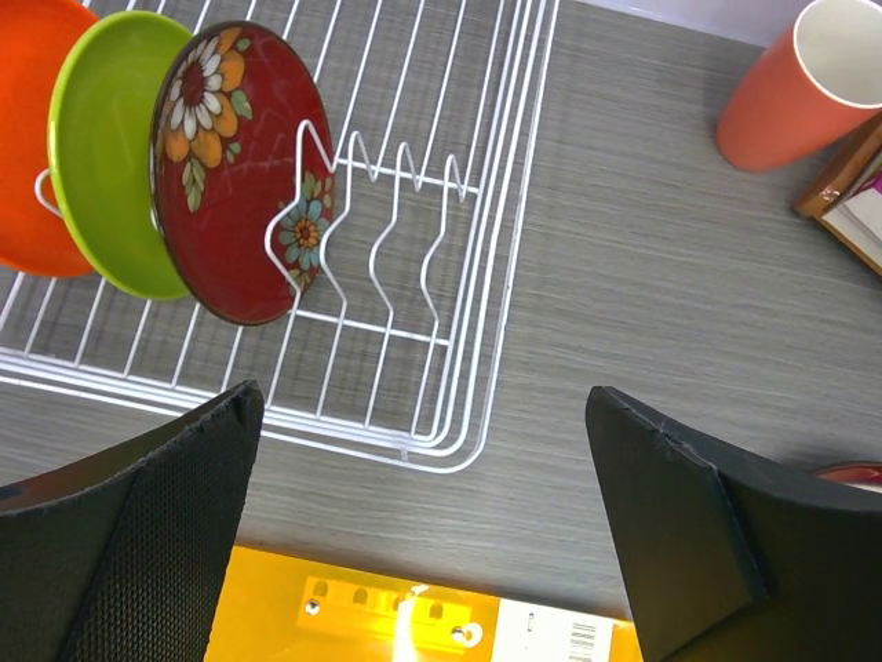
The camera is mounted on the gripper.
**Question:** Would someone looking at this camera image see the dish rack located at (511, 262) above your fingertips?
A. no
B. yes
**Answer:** B

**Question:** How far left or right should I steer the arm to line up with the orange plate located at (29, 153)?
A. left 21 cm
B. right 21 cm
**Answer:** A

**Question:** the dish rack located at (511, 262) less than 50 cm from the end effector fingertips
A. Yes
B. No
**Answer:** A

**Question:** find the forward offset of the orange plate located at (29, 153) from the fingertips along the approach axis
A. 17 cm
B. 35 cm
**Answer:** A

